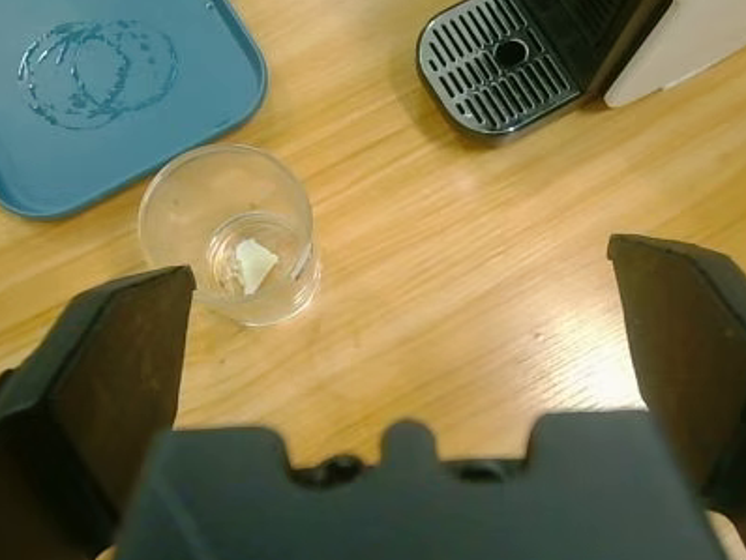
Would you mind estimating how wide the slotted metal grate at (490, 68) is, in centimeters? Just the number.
7.3
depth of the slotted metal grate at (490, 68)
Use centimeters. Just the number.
32.0
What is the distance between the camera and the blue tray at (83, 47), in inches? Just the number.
13.1
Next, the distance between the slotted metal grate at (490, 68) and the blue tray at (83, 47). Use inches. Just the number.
9.5
